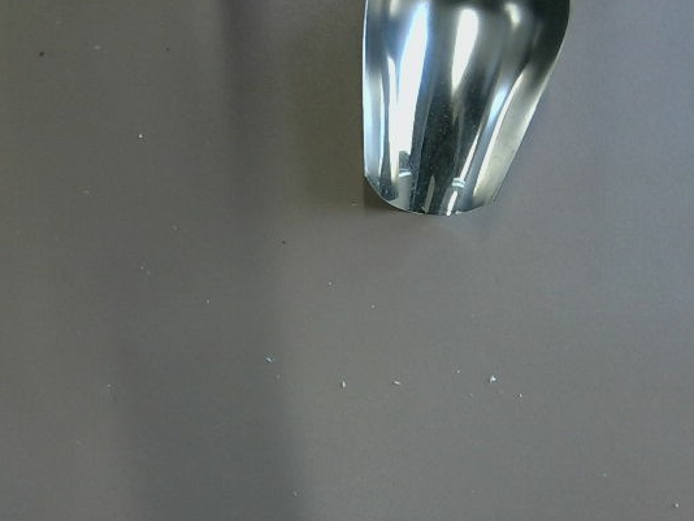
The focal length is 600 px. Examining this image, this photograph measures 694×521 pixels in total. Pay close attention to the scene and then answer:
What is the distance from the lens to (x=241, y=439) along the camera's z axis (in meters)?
0.329

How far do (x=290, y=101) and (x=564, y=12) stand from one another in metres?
0.142

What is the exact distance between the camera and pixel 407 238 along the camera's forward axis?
32.6cm

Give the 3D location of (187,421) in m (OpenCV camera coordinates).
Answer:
(-0.087, 0.088, 0.328)

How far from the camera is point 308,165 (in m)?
0.323

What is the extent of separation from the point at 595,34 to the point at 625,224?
4.04 inches

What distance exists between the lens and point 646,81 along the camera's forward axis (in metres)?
0.323

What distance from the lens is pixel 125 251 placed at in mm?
324

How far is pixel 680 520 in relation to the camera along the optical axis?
333 millimetres

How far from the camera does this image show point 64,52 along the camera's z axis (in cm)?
31.9

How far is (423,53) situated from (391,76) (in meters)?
0.020

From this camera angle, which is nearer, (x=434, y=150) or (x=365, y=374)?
(x=434, y=150)

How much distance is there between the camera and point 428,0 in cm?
29.4

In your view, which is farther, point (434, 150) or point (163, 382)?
point (163, 382)

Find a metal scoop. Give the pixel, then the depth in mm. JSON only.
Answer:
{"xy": [463, 66], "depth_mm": 300}

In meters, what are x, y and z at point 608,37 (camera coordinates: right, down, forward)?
(0.140, -0.119, 0.322)

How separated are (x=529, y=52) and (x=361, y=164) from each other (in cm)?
9.9
